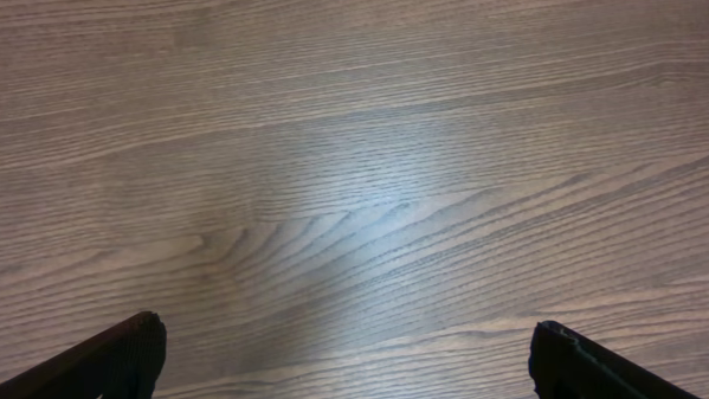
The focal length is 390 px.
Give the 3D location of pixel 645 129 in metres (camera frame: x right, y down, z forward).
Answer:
(0.299, -0.072, 0.394)

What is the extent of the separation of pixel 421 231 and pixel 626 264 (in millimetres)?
209

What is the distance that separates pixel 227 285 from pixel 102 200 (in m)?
0.13

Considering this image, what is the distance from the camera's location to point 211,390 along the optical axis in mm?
320

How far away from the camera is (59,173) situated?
325mm

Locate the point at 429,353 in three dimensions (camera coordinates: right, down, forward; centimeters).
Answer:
(6.7, 13.8, 34.5)

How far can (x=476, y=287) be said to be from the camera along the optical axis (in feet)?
1.17

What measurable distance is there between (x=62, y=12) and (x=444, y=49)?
0.35 m

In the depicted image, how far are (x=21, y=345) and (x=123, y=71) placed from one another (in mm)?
244

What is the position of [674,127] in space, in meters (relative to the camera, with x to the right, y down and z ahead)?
(0.332, -0.075, 0.398)

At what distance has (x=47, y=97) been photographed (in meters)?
0.33

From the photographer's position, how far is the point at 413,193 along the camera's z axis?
14.12 inches

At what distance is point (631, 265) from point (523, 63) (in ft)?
0.74

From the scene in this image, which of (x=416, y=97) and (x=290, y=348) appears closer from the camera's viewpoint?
(x=290, y=348)

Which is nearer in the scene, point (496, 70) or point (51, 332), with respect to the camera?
point (51, 332)

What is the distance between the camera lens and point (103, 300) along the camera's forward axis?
0.32 metres

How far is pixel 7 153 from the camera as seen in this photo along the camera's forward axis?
322 millimetres

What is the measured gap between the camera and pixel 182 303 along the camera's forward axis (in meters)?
0.33

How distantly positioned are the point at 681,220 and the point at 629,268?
3.04 inches

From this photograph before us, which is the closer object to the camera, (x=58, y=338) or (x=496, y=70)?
(x=58, y=338)

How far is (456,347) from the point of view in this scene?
348 mm
